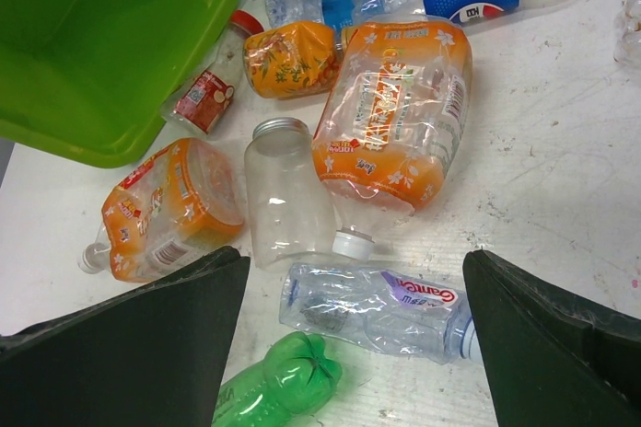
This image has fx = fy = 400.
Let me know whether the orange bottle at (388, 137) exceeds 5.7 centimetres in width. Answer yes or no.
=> Yes.
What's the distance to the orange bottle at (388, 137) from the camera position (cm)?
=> 30.4
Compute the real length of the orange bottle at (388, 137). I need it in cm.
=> 19.5
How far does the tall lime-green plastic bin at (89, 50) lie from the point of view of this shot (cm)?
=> 59.1
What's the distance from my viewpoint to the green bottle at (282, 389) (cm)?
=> 29.5
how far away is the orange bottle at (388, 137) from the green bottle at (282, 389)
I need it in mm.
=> 204
